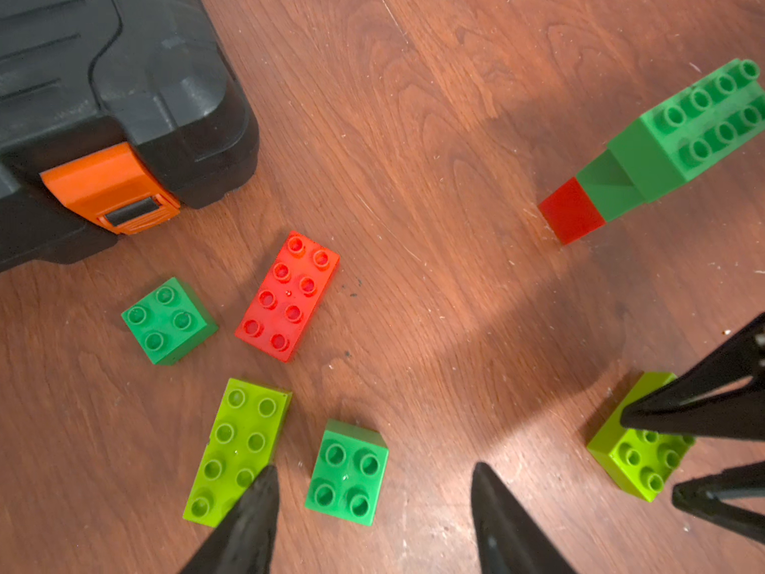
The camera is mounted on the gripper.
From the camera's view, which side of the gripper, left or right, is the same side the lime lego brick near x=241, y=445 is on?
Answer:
left
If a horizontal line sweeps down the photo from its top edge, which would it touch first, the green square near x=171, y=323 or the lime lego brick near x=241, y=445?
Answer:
the green square
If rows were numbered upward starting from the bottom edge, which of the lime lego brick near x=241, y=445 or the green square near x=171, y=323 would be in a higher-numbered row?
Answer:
the green square
